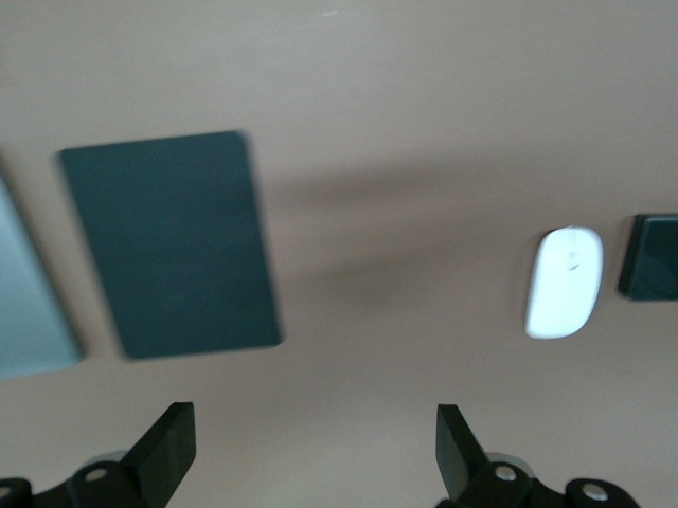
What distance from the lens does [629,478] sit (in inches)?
19.67

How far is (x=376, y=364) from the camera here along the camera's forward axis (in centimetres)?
42.7

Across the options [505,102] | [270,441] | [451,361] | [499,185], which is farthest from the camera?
[270,441]

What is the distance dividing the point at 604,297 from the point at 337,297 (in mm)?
269

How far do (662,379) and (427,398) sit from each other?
10.29 inches

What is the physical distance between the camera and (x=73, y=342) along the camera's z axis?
0.393 metres

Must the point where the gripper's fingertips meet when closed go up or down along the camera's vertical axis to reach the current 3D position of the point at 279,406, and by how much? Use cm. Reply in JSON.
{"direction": "down", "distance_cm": 9.8}

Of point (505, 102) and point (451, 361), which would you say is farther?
point (451, 361)

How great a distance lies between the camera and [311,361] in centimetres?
42.3

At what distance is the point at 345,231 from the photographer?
37.5 cm

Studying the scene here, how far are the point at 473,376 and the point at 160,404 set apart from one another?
13.17 inches

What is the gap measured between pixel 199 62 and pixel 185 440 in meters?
0.288

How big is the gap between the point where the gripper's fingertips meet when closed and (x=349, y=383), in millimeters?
279

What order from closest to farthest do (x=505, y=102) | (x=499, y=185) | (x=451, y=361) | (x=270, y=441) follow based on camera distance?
1. (x=505, y=102)
2. (x=499, y=185)
3. (x=451, y=361)
4. (x=270, y=441)

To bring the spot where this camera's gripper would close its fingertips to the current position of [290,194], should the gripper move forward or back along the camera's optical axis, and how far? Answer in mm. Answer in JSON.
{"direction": "forward", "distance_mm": 197}

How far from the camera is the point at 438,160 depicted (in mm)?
356

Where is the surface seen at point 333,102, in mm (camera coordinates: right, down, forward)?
(-8, -129, 336)

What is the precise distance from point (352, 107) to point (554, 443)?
1.443 ft

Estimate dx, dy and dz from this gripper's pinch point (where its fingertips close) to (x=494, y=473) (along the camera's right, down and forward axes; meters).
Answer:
(0.049, -0.008, -0.061)

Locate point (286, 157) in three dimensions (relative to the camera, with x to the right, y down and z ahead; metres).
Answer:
(-0.048, -0.087, 0.350)

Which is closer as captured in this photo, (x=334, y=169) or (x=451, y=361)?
(x=334, y=169)

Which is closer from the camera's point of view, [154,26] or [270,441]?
[154,26]

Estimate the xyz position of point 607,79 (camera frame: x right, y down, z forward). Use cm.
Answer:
(22.0, -14.9, 33.8)

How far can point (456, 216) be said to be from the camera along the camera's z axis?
375 mm

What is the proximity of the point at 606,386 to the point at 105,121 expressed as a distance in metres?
0.561

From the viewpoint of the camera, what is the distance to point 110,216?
0.361m

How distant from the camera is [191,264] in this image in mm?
379
